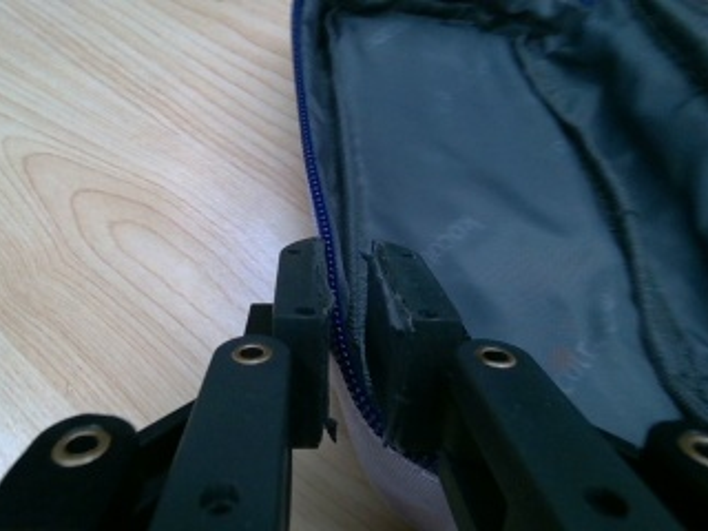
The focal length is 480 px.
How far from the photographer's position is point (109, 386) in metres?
0.124

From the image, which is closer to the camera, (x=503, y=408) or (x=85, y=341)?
(x=503, y=408)

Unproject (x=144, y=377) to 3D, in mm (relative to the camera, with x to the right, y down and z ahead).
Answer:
(-58, 31, 127)

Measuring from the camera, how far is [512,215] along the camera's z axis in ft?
0.580

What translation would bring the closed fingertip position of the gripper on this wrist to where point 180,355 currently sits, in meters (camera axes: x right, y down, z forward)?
(-0.047, 0.019, 0.019)

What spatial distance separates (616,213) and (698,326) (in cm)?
4.9

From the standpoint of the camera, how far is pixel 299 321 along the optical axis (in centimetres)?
7.6

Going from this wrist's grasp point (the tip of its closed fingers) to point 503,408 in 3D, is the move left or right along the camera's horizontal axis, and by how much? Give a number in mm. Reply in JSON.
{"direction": "right", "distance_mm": 21}

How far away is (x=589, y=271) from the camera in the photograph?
16.7 cm

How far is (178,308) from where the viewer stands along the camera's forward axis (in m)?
0.140

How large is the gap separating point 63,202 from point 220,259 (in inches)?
2.43

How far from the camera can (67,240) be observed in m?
0.149

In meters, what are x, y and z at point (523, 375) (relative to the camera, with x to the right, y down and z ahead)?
(0.024, 0.015, 0.071)

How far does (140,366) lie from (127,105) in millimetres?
116

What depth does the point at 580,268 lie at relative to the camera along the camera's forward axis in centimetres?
16.7

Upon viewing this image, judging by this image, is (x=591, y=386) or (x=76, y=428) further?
(x=591, y=386)

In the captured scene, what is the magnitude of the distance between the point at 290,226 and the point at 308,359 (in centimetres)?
9.0

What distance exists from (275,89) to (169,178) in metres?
0.065

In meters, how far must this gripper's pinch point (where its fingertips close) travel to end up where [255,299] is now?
0.043

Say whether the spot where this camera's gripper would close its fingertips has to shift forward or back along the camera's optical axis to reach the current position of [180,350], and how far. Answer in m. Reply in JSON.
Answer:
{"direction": "forward", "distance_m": 0.020}

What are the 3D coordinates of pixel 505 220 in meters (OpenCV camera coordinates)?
(0.053, -0.016, 0.175)

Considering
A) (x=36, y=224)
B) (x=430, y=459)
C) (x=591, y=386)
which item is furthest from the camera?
(x=36, y=224)

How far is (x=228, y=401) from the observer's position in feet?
0.198

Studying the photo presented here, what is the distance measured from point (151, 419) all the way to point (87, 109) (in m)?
0.133

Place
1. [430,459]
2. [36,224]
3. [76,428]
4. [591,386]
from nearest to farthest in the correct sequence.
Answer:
[76,428], [430,459], [591,386], [36,224]

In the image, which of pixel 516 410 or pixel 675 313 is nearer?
pixel 516 410

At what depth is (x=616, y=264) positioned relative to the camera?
17.1 cm
